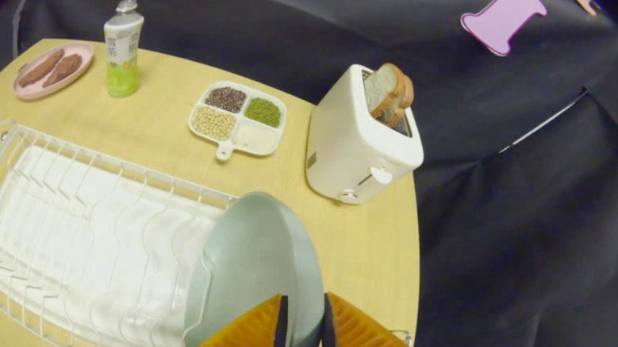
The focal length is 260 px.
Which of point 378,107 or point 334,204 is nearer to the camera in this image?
point 378,107

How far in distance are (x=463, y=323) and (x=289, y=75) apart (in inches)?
36.28

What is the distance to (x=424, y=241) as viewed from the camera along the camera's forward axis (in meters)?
0.838

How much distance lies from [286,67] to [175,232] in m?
0.497

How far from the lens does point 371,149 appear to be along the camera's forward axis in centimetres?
34.6

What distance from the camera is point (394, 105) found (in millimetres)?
360

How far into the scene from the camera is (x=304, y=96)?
654 mm

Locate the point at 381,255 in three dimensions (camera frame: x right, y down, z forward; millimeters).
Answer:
(140, 178, 453)

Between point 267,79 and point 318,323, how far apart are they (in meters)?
0.634

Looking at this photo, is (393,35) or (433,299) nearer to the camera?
(393,35)

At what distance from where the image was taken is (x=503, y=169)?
2.155 ft

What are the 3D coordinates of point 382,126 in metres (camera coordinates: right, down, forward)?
(0.109, -0.083, 0.366)

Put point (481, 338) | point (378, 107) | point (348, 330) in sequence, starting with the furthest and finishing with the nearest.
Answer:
point (481, 338)
point (378, 107)
point (348, 330)

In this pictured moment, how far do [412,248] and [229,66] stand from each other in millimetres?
662

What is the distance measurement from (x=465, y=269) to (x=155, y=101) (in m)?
0.943

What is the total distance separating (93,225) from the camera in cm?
24.1

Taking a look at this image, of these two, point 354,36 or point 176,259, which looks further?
point 354,36

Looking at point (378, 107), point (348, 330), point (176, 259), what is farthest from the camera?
point (378, 107)

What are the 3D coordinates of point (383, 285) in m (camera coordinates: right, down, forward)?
(0.141, 0.237, 0.420)

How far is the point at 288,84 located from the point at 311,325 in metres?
0.631

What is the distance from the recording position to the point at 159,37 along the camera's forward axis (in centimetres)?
47.3

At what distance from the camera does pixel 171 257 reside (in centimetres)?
27.7

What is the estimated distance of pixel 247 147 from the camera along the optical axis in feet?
1.432
